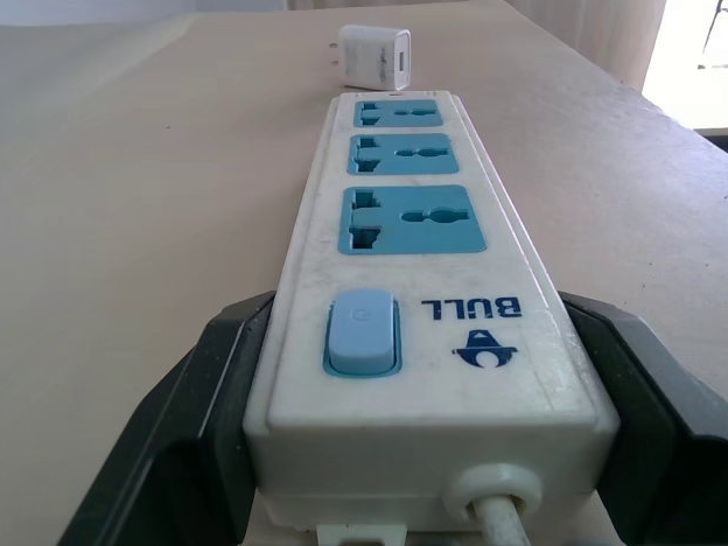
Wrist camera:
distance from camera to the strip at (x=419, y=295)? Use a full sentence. Looking through the camera, the strip at (x=419, y=295) is about 8.6cm away.
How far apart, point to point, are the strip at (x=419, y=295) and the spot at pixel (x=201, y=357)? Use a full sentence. The strip at (x=419, y=295) and the spot at pixel (x=201, y=357) sit about 3.9cm from each other.
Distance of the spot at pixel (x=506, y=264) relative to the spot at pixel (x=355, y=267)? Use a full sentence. As the crow flies, the spot at pixel (x=355, y=267) to the spot at pixel (x=506, y=264) is 3.1cm.
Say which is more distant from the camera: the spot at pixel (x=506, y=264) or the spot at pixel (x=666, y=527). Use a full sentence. Ranking the spot at pixel (x=506, y=264) and the spot at pixel (x=666, y=527) by depth, the farther comes out as the spot at pixel (x=506, y=264).
